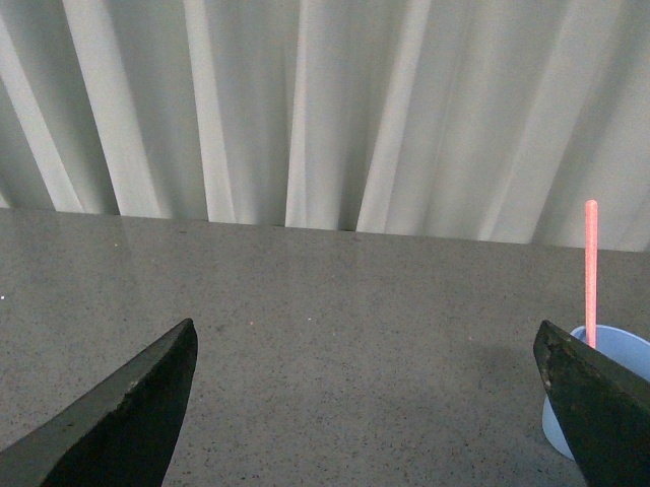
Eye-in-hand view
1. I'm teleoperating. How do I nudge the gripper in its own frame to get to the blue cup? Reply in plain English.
24.4cm to the right, 17.2cm down and 17.4cm forward to get there.
